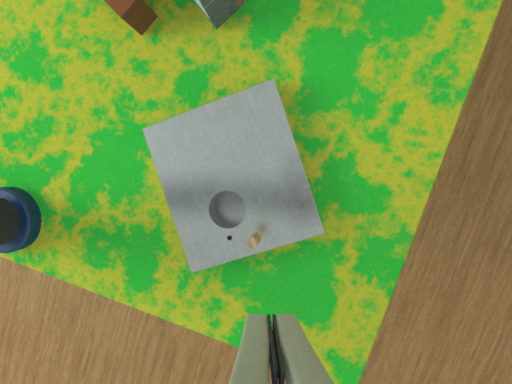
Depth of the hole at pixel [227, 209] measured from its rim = 2.6 centimetres
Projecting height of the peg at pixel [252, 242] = 4.4 centimetres
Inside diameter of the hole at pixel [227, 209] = 4.5 centimetres
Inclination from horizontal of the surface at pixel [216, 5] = 90°
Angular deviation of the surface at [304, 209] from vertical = 90°
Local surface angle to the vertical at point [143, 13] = 0°
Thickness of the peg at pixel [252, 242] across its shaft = 1.1 centimetres
